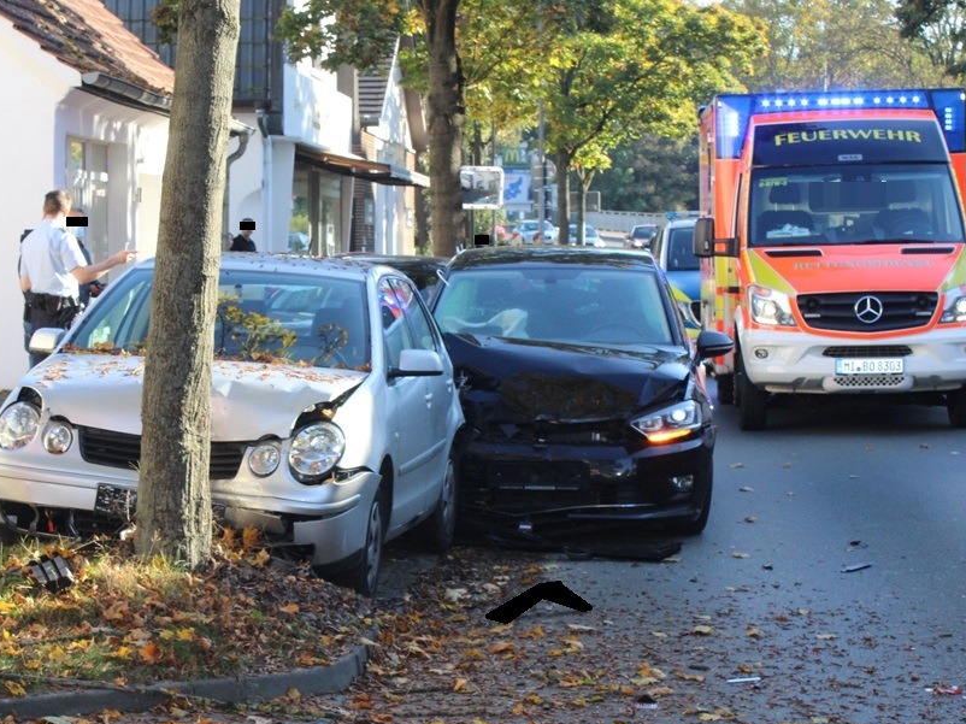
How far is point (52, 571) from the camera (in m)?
7.023
